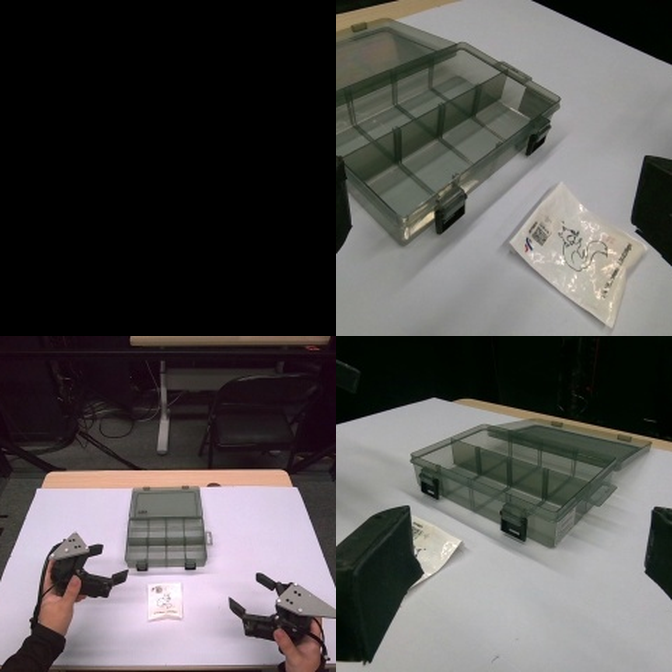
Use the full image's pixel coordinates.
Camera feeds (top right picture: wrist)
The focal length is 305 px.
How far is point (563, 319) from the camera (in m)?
0.195
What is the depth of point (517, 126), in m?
0.316
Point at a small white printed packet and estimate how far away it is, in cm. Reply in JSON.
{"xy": [576, 248], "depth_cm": 23.0}
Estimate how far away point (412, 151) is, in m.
0.267
